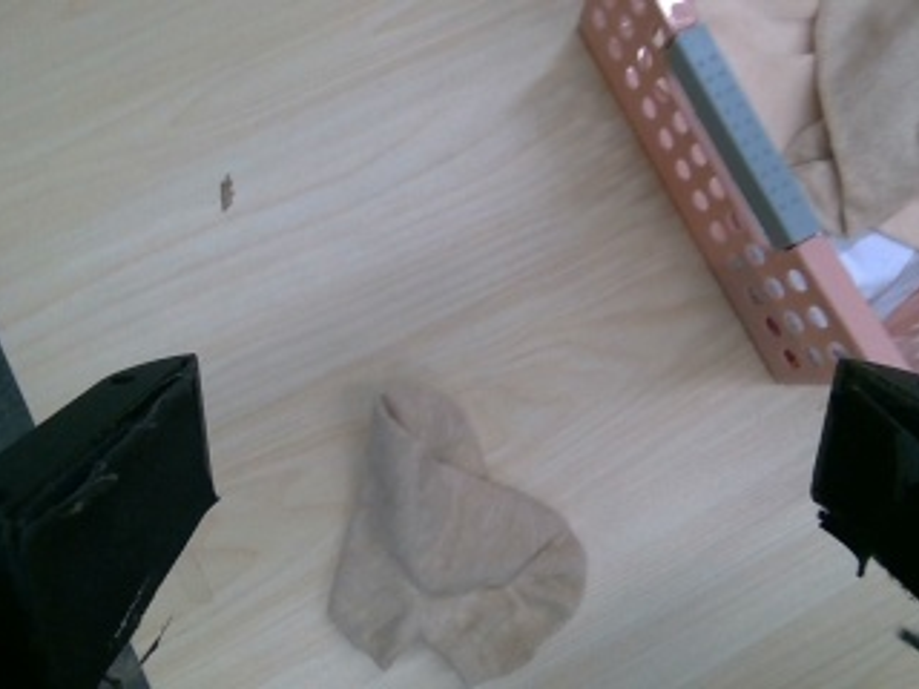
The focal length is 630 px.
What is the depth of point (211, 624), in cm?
25.5
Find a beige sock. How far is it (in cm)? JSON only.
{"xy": [455, 561], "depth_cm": 26.3}
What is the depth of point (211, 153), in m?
0.276
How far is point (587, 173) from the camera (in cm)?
28.4
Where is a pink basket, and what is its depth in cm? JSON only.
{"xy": [765, 271], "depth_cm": 23.9}
